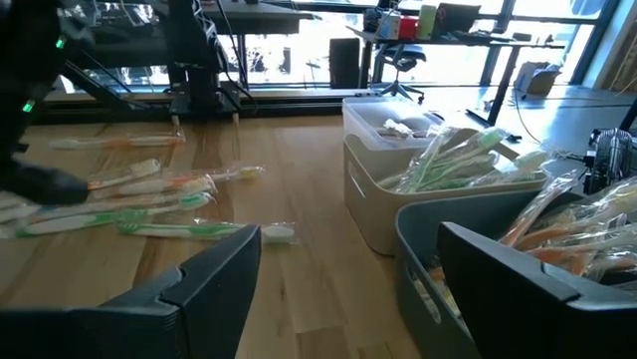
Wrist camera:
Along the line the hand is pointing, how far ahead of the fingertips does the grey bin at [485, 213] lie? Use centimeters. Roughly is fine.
17 centimeters

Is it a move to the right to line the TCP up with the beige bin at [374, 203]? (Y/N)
Y

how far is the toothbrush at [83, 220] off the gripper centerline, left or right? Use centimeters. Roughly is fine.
left: 27 centimeters

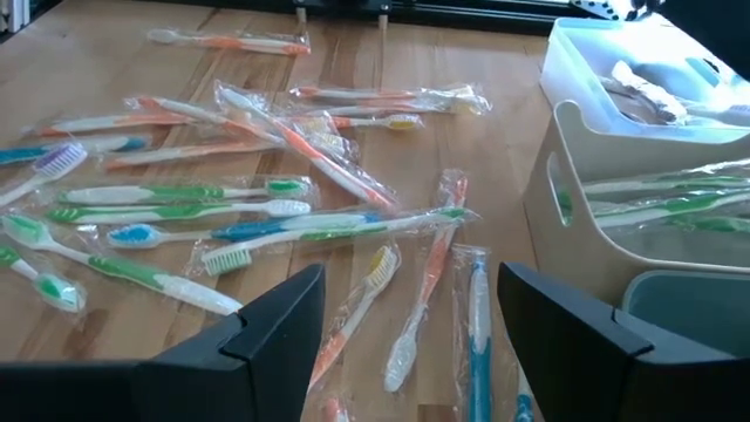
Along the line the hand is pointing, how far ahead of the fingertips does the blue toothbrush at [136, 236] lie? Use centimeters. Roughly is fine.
13 centimeters

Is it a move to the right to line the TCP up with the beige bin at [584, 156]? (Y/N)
Y

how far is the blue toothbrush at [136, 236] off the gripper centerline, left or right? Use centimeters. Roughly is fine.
left: 17 centimeters

